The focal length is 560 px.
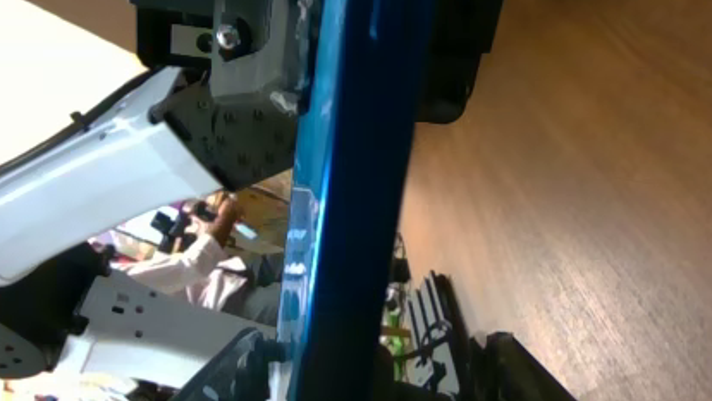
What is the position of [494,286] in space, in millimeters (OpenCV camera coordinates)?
(145, 89, 589)

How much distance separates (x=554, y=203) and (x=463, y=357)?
0.178 metres

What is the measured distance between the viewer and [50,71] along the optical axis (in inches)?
106.49

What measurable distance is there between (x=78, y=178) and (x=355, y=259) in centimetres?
26.2

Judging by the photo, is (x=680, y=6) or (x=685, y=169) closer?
(x=685, y=169)

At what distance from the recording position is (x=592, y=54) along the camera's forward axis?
581 millimetres

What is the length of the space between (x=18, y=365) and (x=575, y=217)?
46.0 centimetres

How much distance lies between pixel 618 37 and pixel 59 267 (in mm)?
544

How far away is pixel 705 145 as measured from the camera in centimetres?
41.4

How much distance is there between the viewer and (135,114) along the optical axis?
10.57 inches

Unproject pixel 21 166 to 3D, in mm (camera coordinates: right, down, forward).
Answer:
(-184, -19, 310)

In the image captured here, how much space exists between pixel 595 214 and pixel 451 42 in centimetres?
38.6

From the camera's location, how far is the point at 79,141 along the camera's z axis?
0.937ft

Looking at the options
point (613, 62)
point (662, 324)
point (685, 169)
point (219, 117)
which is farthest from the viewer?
point (613, 62)

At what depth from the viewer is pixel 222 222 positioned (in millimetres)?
2461

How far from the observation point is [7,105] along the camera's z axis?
9.093ft

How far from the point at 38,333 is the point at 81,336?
2.7 cm

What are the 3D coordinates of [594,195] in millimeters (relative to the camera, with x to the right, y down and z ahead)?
(217, -5, 503)

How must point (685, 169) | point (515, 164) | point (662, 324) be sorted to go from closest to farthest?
point (662, 324) < point (685, 169) < point (515, 164)

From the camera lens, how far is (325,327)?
7.4 cm

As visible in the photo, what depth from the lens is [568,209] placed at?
1.731 ft

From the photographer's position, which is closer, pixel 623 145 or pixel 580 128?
pixel 623 145
